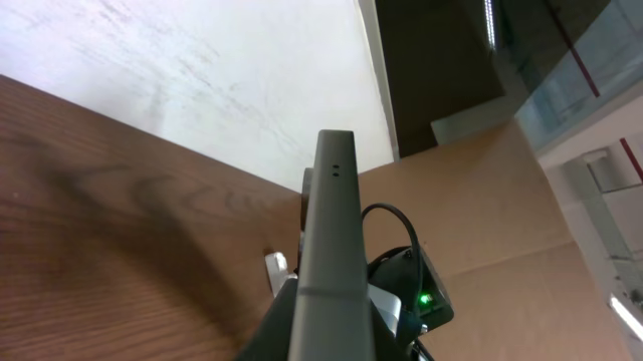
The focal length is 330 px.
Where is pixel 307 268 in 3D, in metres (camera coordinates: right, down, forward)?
(-0.004, 0.019, 0.072)

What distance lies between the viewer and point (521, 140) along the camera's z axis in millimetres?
1014

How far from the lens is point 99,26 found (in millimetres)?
302

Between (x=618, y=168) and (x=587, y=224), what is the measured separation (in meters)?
0.587

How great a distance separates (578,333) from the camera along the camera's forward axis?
88.1 centimetres

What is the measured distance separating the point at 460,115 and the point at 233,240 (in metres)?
0.843

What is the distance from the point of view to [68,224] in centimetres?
33.7

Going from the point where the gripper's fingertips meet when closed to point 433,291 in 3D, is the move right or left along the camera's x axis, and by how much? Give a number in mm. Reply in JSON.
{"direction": "right", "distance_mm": 93}

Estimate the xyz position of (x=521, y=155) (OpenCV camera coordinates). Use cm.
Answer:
(61.3, -7.7, 100.4)

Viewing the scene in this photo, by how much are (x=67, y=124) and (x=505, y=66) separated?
933mm

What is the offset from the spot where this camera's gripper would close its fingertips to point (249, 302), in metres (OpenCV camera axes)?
(-0.143, 0.202, 0.535)

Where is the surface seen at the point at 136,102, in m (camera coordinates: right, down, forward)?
(-0.247, -0.103, 0.427)

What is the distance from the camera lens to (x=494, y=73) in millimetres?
861

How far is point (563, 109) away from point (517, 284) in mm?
2673

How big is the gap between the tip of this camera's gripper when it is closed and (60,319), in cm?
33.2

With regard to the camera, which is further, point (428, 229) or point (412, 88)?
point (428, 229)

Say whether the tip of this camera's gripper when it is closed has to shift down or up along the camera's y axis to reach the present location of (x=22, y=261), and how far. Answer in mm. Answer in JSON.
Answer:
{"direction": "down", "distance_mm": 38}

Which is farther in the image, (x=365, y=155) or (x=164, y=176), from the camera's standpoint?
(x=365, y=155)

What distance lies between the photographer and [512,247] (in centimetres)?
96.6

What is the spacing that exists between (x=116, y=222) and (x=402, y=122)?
2.566ft

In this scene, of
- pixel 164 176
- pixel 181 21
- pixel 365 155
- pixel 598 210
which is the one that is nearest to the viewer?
pixel 181 21

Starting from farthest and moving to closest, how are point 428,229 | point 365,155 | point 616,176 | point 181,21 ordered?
point 616,176 > point 428,229 > point 365,155 > point 181,21

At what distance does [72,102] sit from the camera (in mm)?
391

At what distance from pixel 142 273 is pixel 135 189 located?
0.114 meters

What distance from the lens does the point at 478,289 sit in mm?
976

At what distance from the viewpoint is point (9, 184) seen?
0.297 metres

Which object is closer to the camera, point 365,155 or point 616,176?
point 365,155
